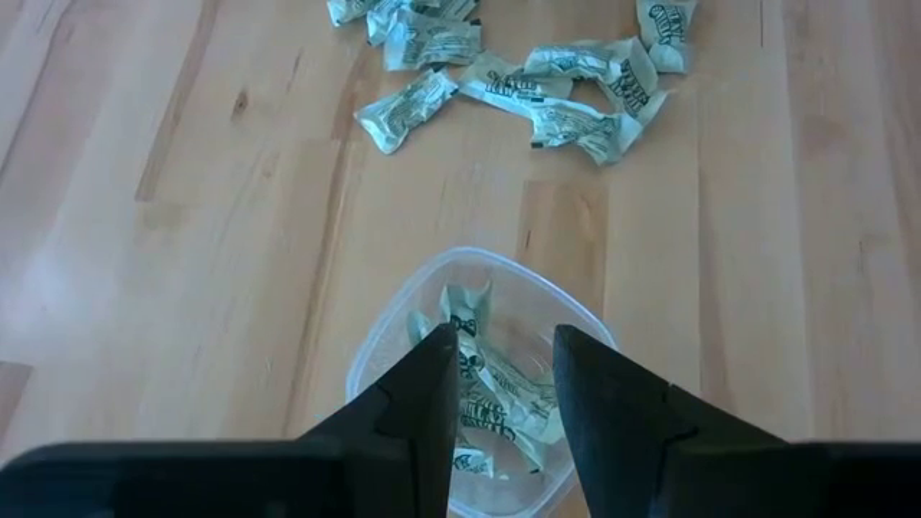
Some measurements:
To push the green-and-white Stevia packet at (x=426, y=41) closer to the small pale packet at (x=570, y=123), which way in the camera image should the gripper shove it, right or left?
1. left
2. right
2
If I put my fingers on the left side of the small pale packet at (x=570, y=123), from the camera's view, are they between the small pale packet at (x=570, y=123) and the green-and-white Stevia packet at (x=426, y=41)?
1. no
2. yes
2
